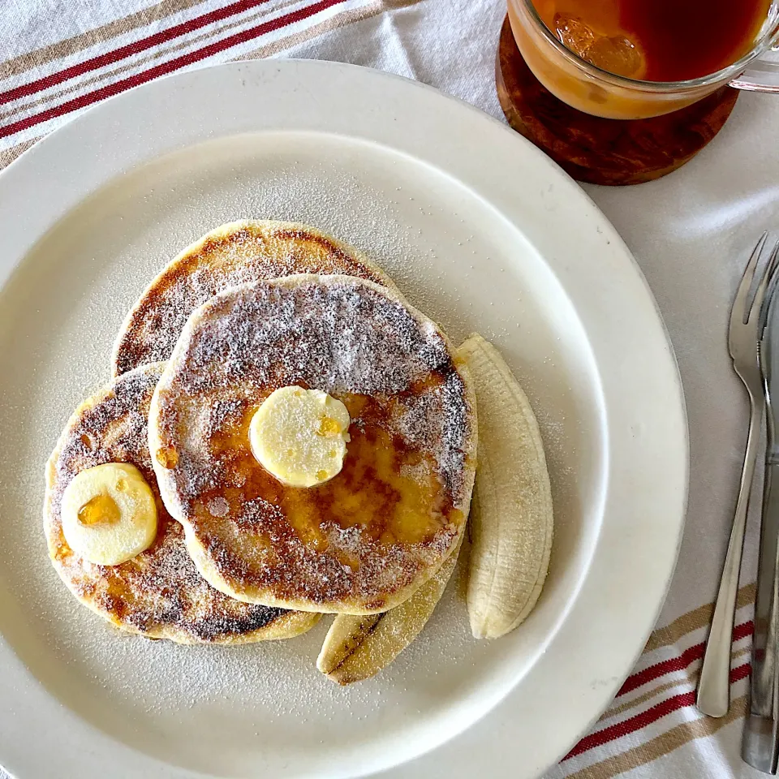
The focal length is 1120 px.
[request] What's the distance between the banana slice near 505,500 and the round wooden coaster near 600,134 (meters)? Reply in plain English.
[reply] The distance from the banana slice near 505,500 to the round wooden coaster near 600,134 is 0.146m.
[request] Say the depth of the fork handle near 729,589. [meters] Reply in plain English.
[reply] Relative to the camera, the fork handle near 729,589 sits at a depth of 0.442m.
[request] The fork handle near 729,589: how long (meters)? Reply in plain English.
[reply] The object referred to as the fork handle near 729,589 is roughly 0.128m long.
